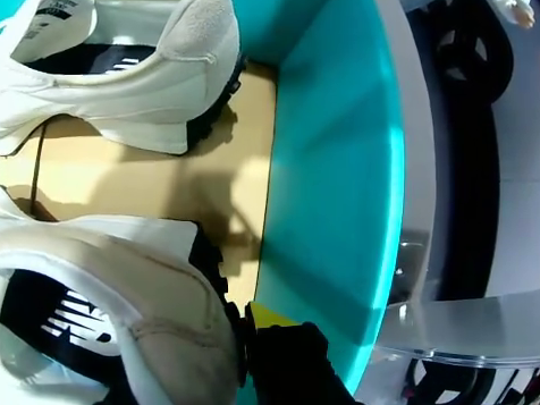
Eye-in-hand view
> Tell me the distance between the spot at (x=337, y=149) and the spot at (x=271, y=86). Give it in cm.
It comes to 12.6 cm.
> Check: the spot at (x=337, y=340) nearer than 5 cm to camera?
No
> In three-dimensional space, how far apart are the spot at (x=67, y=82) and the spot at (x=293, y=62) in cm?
approx 16.9 cm
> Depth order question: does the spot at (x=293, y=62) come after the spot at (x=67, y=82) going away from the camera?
Yes
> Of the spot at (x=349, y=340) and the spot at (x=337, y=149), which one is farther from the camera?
The spot at (x=337, y=149) is deeper.
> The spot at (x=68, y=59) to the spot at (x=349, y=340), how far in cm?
Looks like 24.4 cm.
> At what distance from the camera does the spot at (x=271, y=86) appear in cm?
I'd say 21.1 cm.
